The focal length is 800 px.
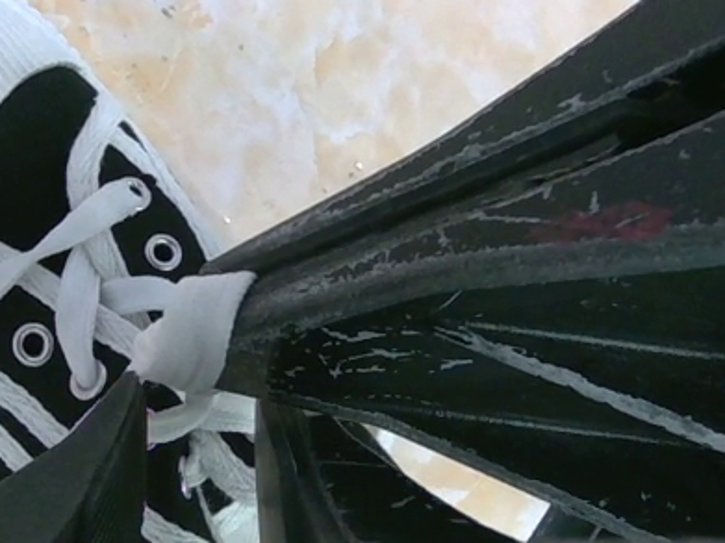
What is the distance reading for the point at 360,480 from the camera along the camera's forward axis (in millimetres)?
95

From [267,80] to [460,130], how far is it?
0.177 meters

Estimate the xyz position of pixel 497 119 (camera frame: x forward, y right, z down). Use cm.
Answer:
(9.7, 1.5, -1.8)

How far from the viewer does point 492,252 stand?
3.41 inches

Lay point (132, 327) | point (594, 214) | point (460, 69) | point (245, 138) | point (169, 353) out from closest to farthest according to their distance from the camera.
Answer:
1. point (594, 214)
2. point (169, 353)
3. point (132, 327)
4. point (245, 138)
5. point (460, 69)

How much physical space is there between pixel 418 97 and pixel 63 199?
0.165 metres

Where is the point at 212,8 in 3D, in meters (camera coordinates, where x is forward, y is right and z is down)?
(0.257, -0.049, -0.086)

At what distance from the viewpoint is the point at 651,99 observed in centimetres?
8.6

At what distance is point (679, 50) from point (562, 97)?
1.2 cm

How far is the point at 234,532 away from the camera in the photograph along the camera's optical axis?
15.8 centimetres

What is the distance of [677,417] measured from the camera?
0.327ft

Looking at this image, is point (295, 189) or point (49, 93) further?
point (295, 189)

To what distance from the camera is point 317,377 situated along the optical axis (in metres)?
0.112

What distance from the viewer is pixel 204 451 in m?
0.160

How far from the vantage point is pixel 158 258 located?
0.175 metres

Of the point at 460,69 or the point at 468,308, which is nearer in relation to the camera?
the point at 468,308

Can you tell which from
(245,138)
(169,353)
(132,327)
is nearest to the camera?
(169,353)

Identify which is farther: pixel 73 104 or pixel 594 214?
pixel 73 104

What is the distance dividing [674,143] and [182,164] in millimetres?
183

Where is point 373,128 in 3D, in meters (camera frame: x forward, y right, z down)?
(0.289, 0.003, -0.050)

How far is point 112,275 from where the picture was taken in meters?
0.168

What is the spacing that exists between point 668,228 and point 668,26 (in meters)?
0.025
